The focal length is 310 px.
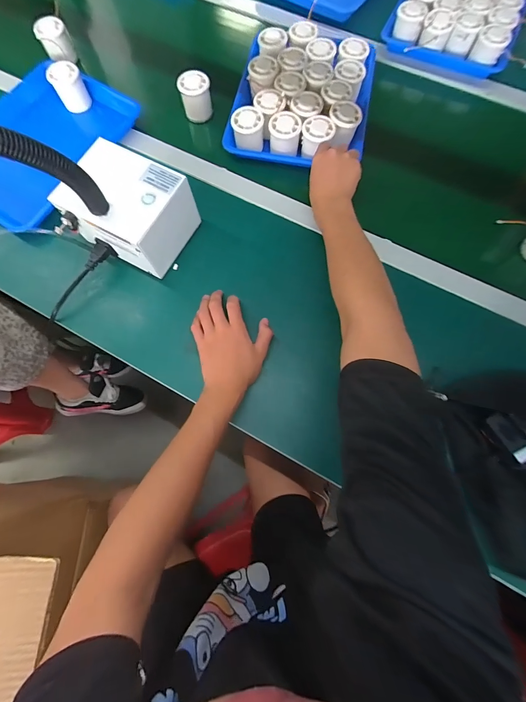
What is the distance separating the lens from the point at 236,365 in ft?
1.451

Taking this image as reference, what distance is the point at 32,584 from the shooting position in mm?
344

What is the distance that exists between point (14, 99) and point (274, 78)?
511 mm

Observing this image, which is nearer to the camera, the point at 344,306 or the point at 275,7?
the point at 344,306

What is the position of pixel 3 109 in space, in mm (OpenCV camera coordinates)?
(-514, -479, 623)

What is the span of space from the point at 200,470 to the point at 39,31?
2.924 feet

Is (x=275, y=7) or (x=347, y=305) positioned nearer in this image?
(x=347, y=305)

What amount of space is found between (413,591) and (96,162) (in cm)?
60.4

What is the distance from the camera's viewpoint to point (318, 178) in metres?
0.513

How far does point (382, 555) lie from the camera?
0.617 ft

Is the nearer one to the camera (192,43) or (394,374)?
(394,374)

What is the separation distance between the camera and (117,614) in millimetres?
258

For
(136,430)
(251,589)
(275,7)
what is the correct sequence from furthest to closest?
(136,430) > (275,7) > (251,589)

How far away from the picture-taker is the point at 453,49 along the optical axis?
64.5cm

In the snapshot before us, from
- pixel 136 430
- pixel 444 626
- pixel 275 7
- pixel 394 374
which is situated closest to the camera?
pixel 444 626

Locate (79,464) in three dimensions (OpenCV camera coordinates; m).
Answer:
(-0.678, 0.420, 1.161)

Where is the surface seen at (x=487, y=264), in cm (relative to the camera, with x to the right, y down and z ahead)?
(49.7, -19.0, 69.4)

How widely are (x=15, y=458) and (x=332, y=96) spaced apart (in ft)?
4.559

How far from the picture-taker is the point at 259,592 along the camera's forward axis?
0.420 metres

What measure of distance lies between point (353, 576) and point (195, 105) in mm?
771

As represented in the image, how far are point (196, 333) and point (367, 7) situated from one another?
0.849 m

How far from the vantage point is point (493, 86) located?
0.647 m

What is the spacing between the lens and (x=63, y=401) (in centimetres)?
91.9
